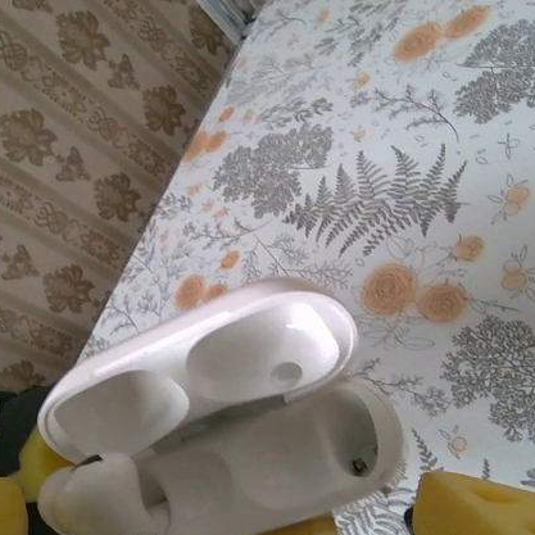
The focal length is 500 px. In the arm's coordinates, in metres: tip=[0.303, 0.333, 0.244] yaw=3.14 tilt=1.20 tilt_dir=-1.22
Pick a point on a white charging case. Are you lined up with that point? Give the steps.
White charging case: at (249, 438)
Spot straight below the gripper: (223, 499)
Error right in the picture ≈ 0.006 m
Error up in the picture ≈ 0.010 m
Picture right, in the arm's axes = (cos(yaw), sin(yaw)) = (cos(3.14), sin(3.14)) = (-1.000, 0.002)
Picture up, in the arm's axes = (-sin(yaw), cos(yaw)) = (-0.002, -1.000)
Move = error right × picture right + error up × picture up = 0.006 × (-1.000, 0.002) + 0.010 × (-0.002, -1.000) = (-0.006, -0.010) m
Goal = tip + move = (0.303, 0.333) + (-0.006, -0.010) = (0.297, 0.323) m
Length of the move = √((-0.006)² + (-0.010)²) = 0.012 m
Lined up (within 0.02 m)? 0.012 < 0.02, so yes
